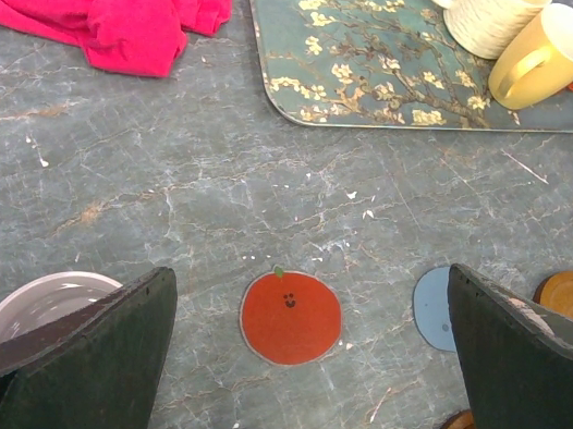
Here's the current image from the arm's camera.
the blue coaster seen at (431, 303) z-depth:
44 centimetres
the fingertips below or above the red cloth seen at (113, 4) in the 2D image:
Below
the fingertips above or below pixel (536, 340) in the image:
Above
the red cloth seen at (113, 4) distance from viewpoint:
40 centimetres
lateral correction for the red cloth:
Left
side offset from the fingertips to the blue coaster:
Right: 11 centimetres
